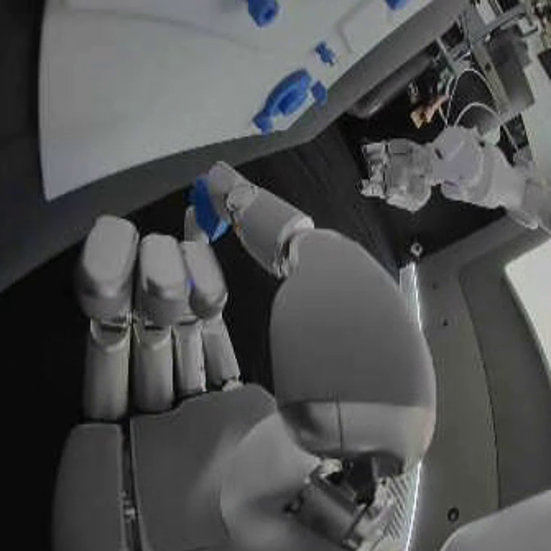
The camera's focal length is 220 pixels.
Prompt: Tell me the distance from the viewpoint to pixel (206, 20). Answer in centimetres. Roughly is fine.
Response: 8

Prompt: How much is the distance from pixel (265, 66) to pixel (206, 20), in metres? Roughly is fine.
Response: 0.10

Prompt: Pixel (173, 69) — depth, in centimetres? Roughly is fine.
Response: 9

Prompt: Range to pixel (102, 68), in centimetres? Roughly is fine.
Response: 6

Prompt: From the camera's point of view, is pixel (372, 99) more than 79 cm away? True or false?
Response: True

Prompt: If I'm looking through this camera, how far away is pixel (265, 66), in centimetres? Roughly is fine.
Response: 16

